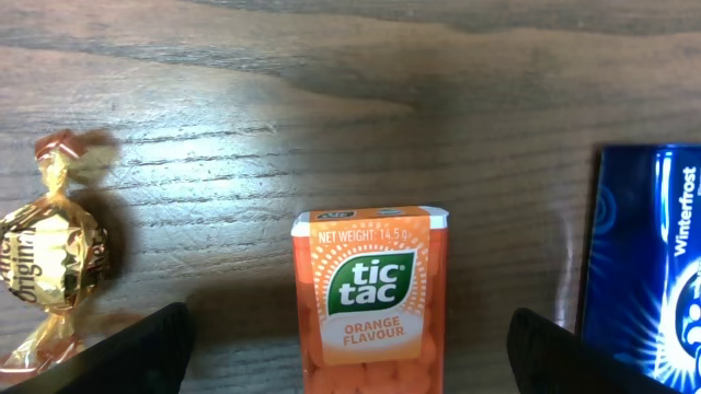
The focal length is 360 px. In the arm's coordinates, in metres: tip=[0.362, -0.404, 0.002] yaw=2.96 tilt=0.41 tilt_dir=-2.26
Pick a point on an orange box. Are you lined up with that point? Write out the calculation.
Orange box: at (368, 251)
Where the gripper would land: (343, 329)
Offset right in the picture ≈ 0.005 m
Offset up in the picture ≈ 0.024 m
Picture right, in the arm's axes = (cos(yaw), sin(yaw)) = (cos(2.96), sin(2.96)) = (-0.984, 0.181)
Picture up, in the arm's axes = (-sin(yaw), cos(yaw)) = (-0.181, -0.984)
Move = offset right * picture right + offset up * picture up = 0.005 * (-0.984, 0.181) + 0.024 * (-0.181, -0.984) = (-0.009, -0.023) m
New position = tip + move = (0.362, -0.404) + (-0.009, -0.023) = (0.353, -0.427) m
Length of the move = sqrt((-0.009)^2 + (-0.023)^2) = 0.025 m
Lined up (within 0.02 m)? 0.025 >= 0.02, so no
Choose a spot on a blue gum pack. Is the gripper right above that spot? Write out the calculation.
Blue gum pack: at (641, 312)
Where the gripper would land: (343, 329)
Offset right in the picture ≈ 0.073 m
Offset up in the picture ≈ 0.008 m
Picture right, in the arm's axes = (cos(yaw), sin(yaw)) = (cos(2.96), sin(2.96)) = (-0.984, 0.181)
Picture up, in the arm's axes = (-sin(yaw), cos(yaw)) = (-0.181, -0.984)
Move = offset right * picture right + offset up * picture up = 0.073 * (-0.984, 0.181) + 0.008 * (-0.181, -0.984) = (-0.073, 0.005) m
New position = tip + move = (0.362, -0.404) + (-0.073, 0.005) = (0.289, -0.399) m
Length of the move = sqrt((-0.073)^2 + 0.005^2) = 0.073 m
Lined up (within 0.02 m)? 0.073 >= 0.02, so no
